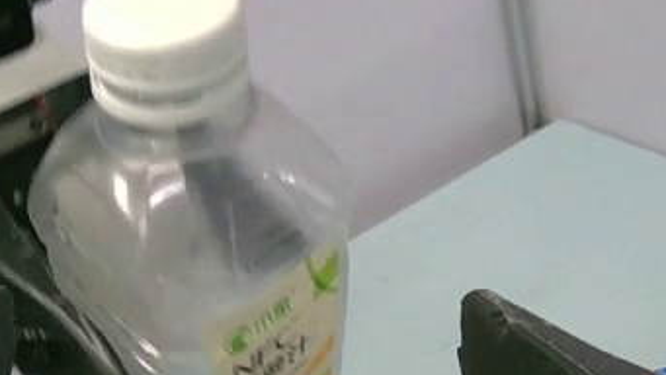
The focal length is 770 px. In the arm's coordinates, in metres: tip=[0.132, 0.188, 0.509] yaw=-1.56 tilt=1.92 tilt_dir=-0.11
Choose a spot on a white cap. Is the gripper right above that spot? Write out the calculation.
White cap: at (165, 20)
Spot straight below the gripper: below the image
Error right in the image ≈ -0.001 m
Error up in the image ≈ 0.053 m
Image right, in the arm's axes = (cos(yaw), sin(yaw)) = (cos(-1.56), sin(-1.56)) = (0.011, -1.000)
Image up, in the arm's axes = (-sin(yaw), cos(yaw)) = (1.000, 0.011)
Move = error right × image right + error up × image up = -0.001 × (0.011, -1.000) + 0.053 × (1.000, 0.011) = (0.053, 0.002) m
New position = tip + move = (0.132, 0.188) + (0.053, 0.002) = (0.185, 0.190) m
Distance to move = √(0.053² + 0.002²) = 0.053 m
Lined up (within 0.02 m)? 0.053 ≥ 0.02, so no
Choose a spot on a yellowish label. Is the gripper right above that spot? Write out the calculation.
Yellowish label: at (274, 352)
Spot straight below the gripper: below the image
Error right in the image ≈ -0.009 m
Error up in the image ≈ 0.050 m
Image right, in the arm's axes = (cos(yaw), sin(yaw)) = (cos(-1.56), sin(-1.56)) = (0.011, -1.000)
Image up, in the arm's axes = (-sin(yaw), cos(yaw)) = (1.000, 0.011)
Move = error right × image right + error up × image up = -0.009 × (0.011, -1.000) + 0.050 × (1.000, 0.011) = (0.050, 0.010) m
New position = tip + move = (0.132, 0.188) + (0.050, 0.010) = (0.182, 0.198) m
Distance to move = √(0.050² + 0.010²) = 0.051 m
Lined up (within 0.02 m)? 0.051 ≥ 0.02, so no
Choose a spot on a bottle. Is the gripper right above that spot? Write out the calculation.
Bottle: at (190, 206)
Spot straight below the gripper: below the image
Error right in the image ≈ -0.012 m
Error up in the image ≈ 0.043 m
Image right, in the arm's axes = (cos(yaw), sin(yaw)) = (cos(-1.56), sin(-1.56)) = (0.011, -1.000)
Image up, in the arm's axes = (-sin(yaw), cos(yaw)) = (1.000, 0.011)
Move = error right × image right + error up × image up = -0.012 × (0.011, -1.000) + 0.043 × (1.000, 0.011) = (0.043, 0.012) m
New position = tip + move = (0.132, 0.188) + (0.043, 0.012) = (0.175, 0.200) m
Distance to move = √(0.043² + 0.012²) = 0.045 m
Lined up (within 0.02 m)? 0.045 ≥ 0.02, so no
